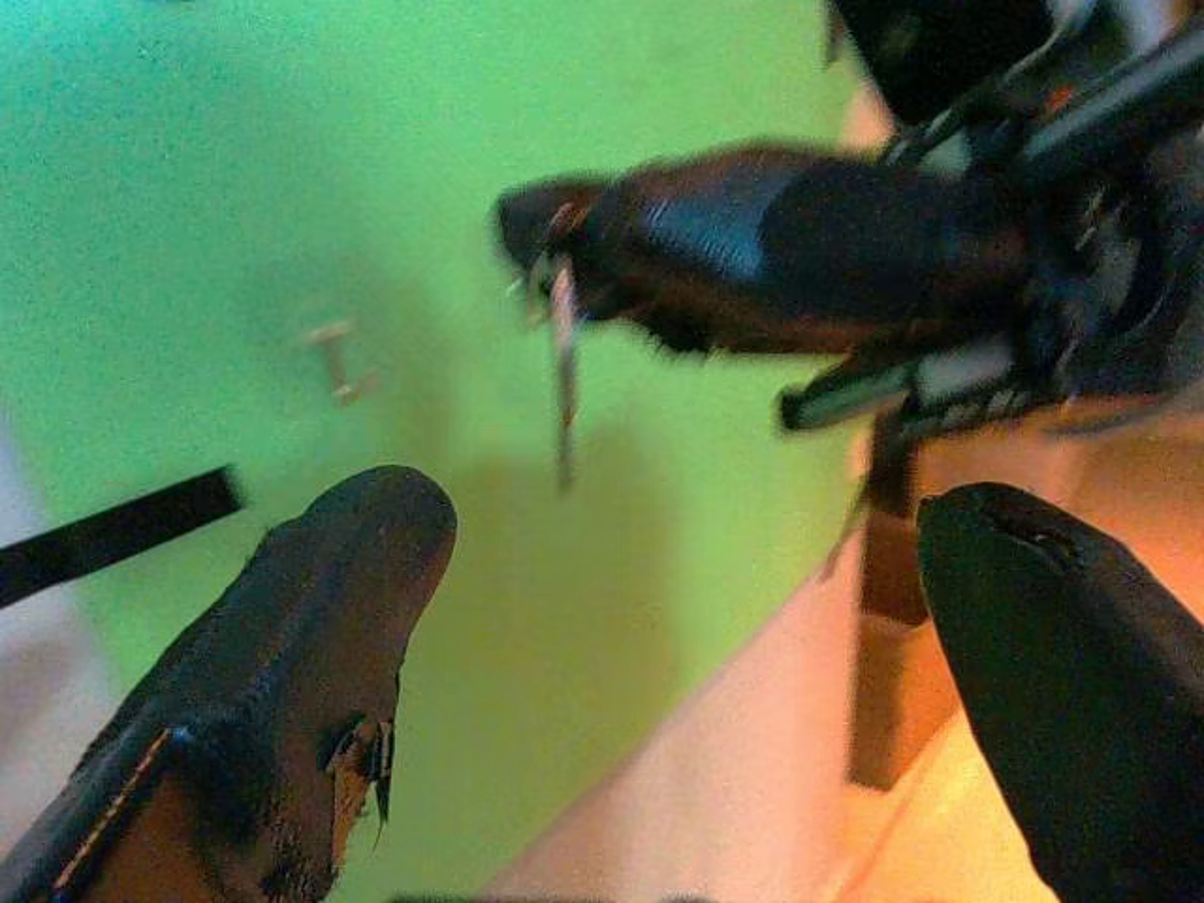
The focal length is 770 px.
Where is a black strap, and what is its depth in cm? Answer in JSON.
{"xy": [61, 555], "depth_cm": 22.9}
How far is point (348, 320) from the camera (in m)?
0.29
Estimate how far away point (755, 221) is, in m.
0.10
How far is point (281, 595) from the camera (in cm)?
7.0
